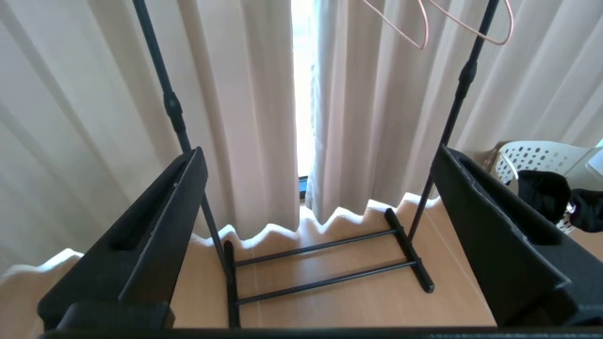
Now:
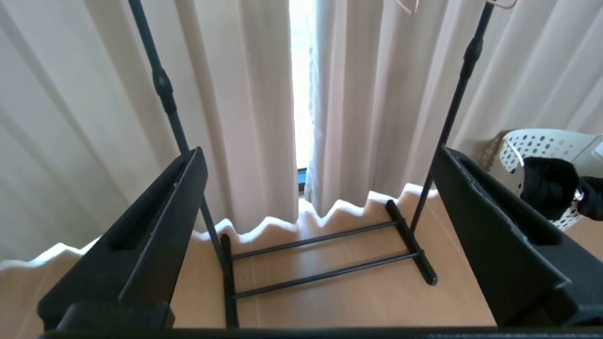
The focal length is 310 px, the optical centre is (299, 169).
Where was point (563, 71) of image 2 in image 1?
[558, 86]
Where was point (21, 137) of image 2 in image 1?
[34, 150]
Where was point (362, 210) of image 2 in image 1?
[361, 218]
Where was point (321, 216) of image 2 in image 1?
[322, 223]
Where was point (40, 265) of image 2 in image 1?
[49, 270]
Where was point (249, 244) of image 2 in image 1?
[251, 251]
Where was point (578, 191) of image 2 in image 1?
[569, 204]
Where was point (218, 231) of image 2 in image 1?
[221, 237]
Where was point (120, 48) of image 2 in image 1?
[131, 67]
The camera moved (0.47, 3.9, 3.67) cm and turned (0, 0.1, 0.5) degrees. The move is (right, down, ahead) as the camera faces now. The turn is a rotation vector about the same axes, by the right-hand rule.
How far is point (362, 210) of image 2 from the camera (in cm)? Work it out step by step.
Same point in image 1: (361, 218)
Lens distortion: small
Without the rotation = (361, 218) rotated by (0, -0.1, -0.5) degrees = (361, 217)
Shift in y = 217 - 210 = 7 px, too small to triangulate
Depth ≈ 143.3 cm
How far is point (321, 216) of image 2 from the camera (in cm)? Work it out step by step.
Same point in image 1: (322, 223)
Lens distortion: small
Without the rotation = (322, 223) rotated by (0, -0.1, -0.5) degrees = (322, 223)
Shift in y = 223 - 216 = 7 px, too small to triangulate
Depth ≈ 135.8 cm
